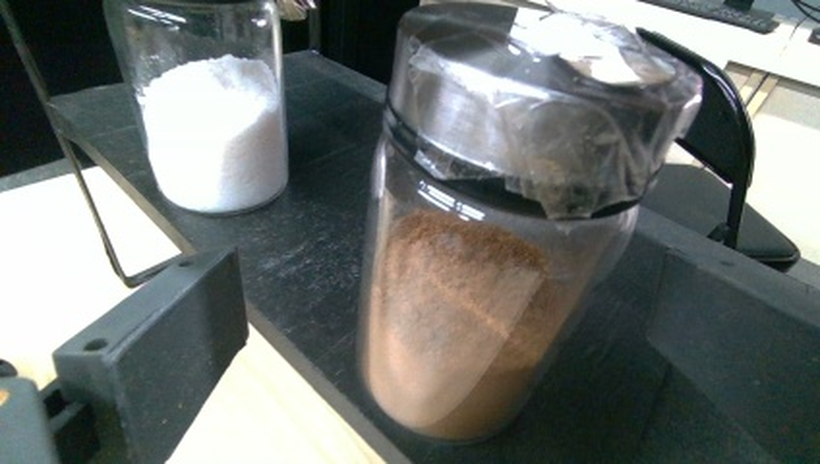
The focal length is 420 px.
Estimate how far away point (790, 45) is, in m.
1.25
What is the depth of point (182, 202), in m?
0.17
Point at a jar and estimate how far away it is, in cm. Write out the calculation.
Pixel: (198, 47)
Edges: (136, 109), (282, 100)
Apparent size = √((282 - 136)² + (109 - 100)²) = 146 px
Physical size ≈ 5.6 cm
Distance from the camera = focal length · physical size / apparent size = 420 · 5.6 / 146 = 16.1 cm
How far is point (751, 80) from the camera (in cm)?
131.8
